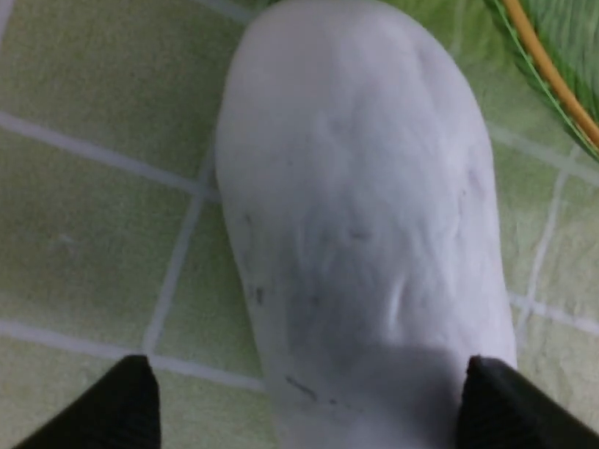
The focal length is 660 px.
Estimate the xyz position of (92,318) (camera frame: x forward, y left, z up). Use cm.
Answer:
(14.0, 4.4, -2.0)

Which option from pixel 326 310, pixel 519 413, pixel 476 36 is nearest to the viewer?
pixel 519 413

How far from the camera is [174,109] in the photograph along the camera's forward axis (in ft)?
0.47

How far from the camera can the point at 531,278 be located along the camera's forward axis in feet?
0.60

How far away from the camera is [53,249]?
13.6cm

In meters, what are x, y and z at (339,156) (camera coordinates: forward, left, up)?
(0.111, -0.007, 0.011)

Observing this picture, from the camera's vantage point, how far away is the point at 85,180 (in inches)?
5.43

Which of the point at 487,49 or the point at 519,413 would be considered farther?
the point at 487,49

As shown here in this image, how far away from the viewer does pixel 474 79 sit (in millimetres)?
170

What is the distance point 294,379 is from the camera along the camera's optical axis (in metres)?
0.12

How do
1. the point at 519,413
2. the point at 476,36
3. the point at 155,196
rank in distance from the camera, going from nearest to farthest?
the point at 519,413
the point at 155,196
the point at 476,36

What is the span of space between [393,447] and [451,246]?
0.04 meters

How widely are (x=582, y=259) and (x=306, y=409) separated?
0.11m

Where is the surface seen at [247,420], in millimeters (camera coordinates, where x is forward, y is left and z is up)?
(155, 12, -46)

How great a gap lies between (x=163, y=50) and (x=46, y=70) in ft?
0.08

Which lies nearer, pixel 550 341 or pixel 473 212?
pixel 473 212

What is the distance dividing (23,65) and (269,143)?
0.06 meters

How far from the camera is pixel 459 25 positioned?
16.7 centimetres

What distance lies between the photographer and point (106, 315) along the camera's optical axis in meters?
0.14

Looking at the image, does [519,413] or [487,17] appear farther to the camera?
[487,17]

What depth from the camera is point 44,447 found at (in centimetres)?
8.3

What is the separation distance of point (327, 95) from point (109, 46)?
5.3 centimetres

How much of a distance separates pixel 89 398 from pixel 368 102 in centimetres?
6.5
